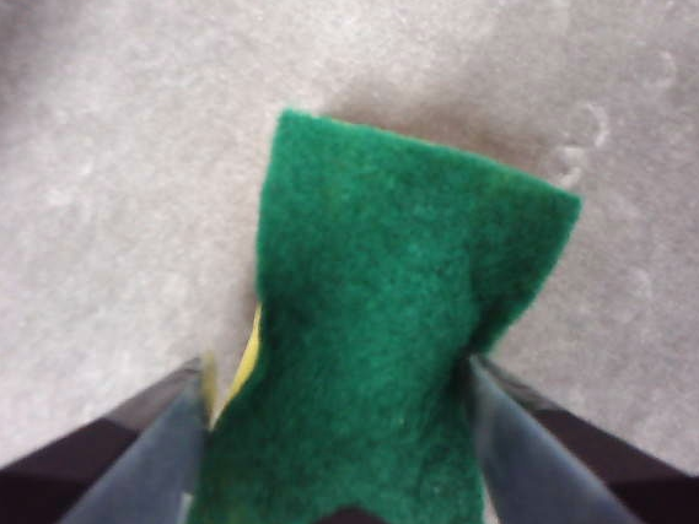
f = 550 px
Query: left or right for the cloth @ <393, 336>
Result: right
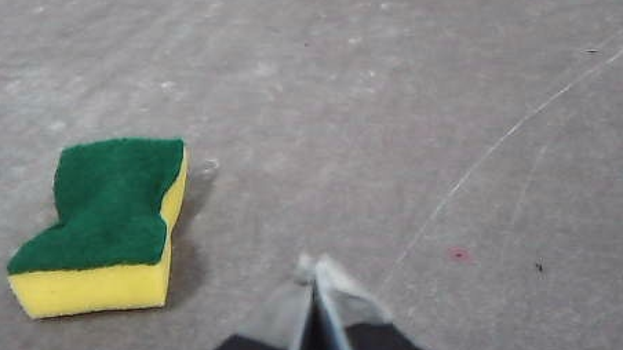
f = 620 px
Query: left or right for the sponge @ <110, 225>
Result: left
